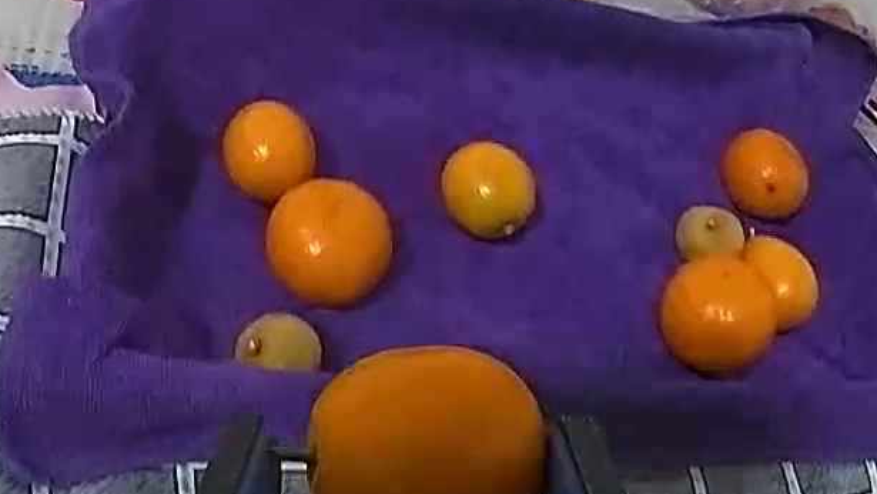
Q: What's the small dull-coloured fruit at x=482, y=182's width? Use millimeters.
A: 35 millimetres, roughly.
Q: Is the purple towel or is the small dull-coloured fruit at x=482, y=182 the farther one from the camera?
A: The purple towel, by depth.
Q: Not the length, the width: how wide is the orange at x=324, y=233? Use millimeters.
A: Around 39 millimetres across.
